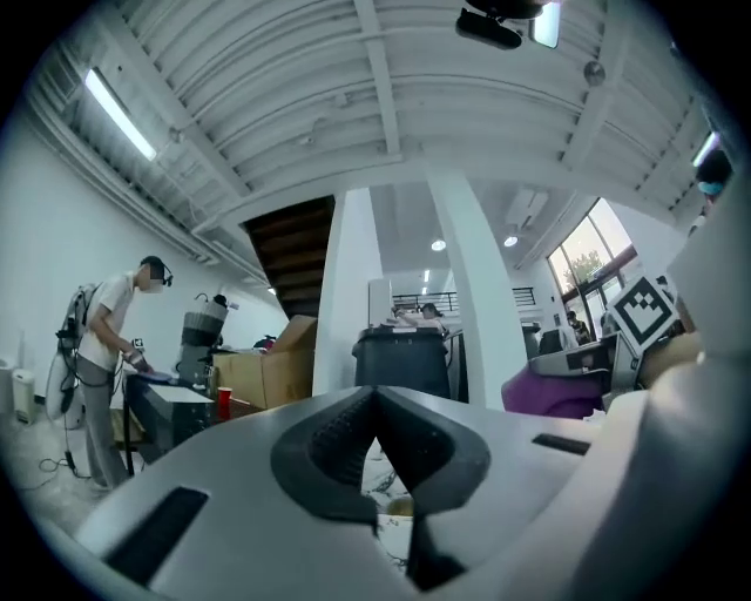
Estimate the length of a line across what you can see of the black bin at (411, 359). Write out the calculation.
True size ≈ 53.7 cm
Edge pixels: (355, 357), (445, 363)
Size in pixels = √((445 − 355)² + (363 − 357)²) = 90 px
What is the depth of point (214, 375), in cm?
83.6
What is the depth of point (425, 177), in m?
1.443
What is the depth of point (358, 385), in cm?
96.1
